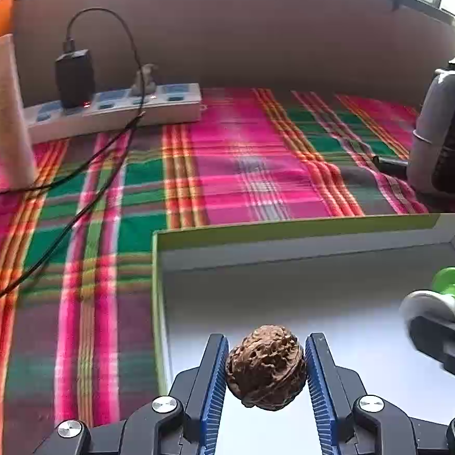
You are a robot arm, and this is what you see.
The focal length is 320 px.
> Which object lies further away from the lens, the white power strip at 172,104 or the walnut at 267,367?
The white power strip.
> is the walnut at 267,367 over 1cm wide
Yes.
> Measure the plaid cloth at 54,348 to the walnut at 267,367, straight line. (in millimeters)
133mm.
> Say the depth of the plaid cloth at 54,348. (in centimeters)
14.9cm.
